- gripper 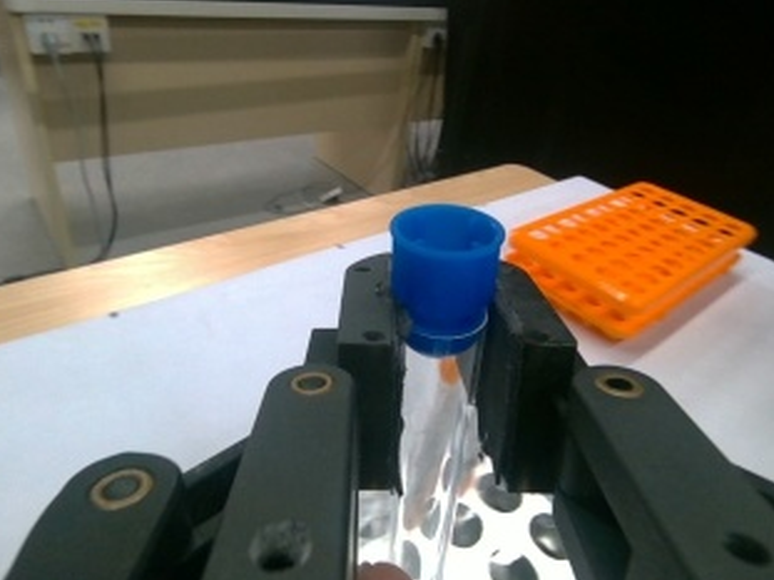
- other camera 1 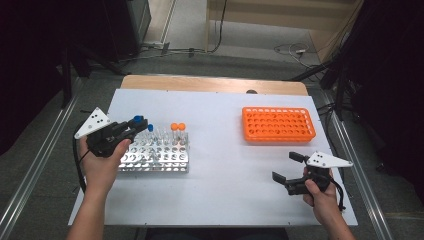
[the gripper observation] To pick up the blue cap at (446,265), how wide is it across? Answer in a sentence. In reality, the blue cap at (446,265) is 1.8 cm wide.
